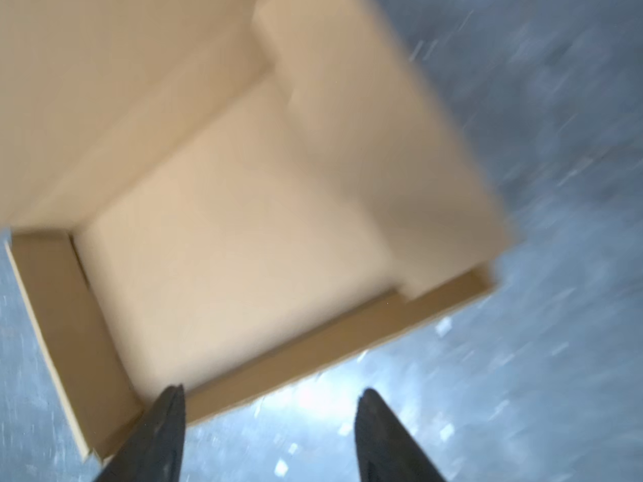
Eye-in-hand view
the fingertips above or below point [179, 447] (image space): Above.
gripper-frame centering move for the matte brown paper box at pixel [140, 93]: Left by 7.4 cm and up by 5.4 cm.
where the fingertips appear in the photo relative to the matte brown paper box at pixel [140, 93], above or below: Below.
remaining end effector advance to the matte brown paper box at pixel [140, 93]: 14.6 cm.
